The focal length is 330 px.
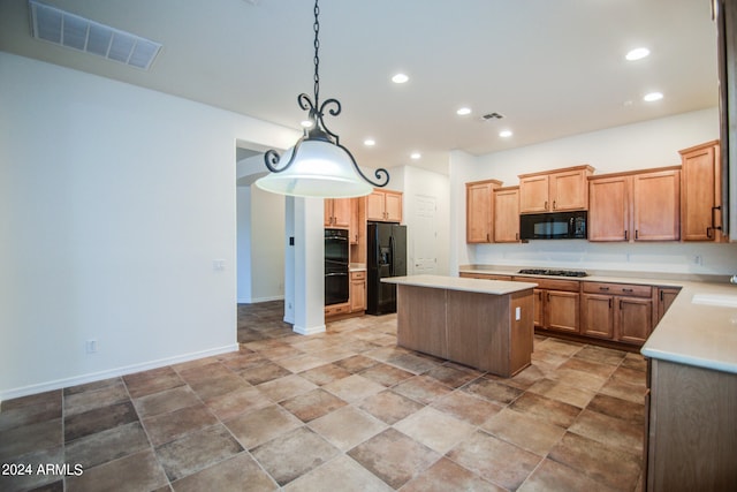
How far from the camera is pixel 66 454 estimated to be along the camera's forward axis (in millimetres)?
2129

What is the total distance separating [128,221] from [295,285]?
2321mm

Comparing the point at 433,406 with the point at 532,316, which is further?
the point at 532,316

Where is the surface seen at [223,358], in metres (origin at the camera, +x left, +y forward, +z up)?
(1.68, 3.86, -1.31)

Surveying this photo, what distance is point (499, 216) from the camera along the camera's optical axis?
5.55m

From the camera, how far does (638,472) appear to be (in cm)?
192

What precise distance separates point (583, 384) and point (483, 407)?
3.93 ft

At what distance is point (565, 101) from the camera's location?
12.4ft

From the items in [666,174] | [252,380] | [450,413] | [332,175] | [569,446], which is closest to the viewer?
[332,175]

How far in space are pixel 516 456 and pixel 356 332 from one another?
10.3 feet

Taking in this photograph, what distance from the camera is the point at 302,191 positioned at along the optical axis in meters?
2.31

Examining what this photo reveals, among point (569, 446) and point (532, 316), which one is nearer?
point (569, 446)

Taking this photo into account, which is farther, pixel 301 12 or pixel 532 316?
pixel 532 316

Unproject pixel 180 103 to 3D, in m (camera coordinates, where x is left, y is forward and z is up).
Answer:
(2.11, 3.71, 1.60)

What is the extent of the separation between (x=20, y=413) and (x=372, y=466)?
284 centimetres

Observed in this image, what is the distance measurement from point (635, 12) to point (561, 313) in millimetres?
3482

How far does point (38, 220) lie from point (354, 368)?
3.25 metres

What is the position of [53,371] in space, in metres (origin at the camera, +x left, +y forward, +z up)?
(2.87, 3.03, -1.15)

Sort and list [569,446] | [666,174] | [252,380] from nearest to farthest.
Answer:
[569,446]
[252,380]
[666,174]

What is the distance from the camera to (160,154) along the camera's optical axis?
359 centimetres

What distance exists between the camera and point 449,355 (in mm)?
3777

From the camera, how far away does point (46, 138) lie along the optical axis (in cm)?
300

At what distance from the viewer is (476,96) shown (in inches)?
144
